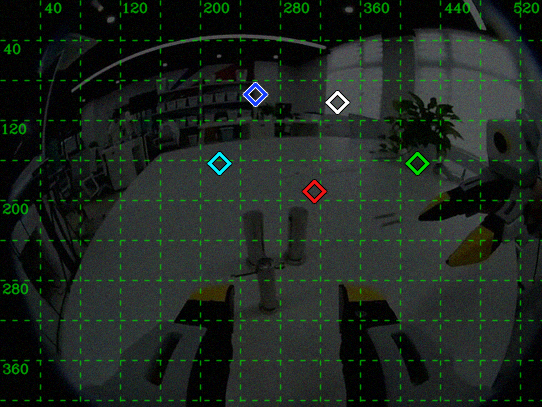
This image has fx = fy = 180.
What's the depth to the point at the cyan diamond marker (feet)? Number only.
1.8
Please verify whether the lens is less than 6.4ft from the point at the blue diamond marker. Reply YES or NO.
NO.
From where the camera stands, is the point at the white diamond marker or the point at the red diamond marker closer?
point at the red diamond marker
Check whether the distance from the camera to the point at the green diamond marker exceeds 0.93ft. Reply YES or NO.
YES.
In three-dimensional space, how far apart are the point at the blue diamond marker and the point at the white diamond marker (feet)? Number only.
7.9
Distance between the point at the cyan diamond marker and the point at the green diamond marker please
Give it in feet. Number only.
2.9
